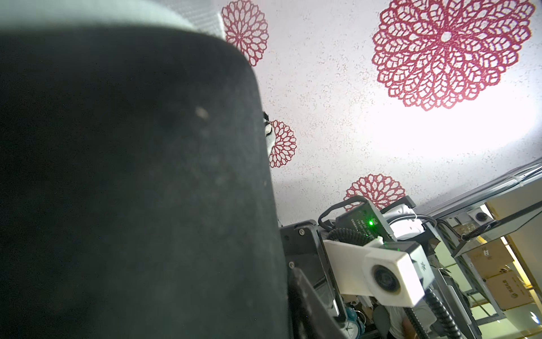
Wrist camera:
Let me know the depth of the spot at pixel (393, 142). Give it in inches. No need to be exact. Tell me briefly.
It's 25 inches away.
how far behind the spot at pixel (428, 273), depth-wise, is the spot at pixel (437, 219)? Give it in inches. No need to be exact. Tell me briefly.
19 inches farther.
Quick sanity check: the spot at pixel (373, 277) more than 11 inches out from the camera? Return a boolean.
false
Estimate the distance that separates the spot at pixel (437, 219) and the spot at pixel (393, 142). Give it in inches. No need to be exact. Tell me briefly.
roughly 11 inches
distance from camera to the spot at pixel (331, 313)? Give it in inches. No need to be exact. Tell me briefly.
The spot at pixel (331, 313) sits about 7 inches away.
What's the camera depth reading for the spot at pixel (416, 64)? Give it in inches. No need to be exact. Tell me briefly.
22 inches, roughly.
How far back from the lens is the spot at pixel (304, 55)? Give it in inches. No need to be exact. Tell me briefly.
Roughly 25 inches from the viewpoint.
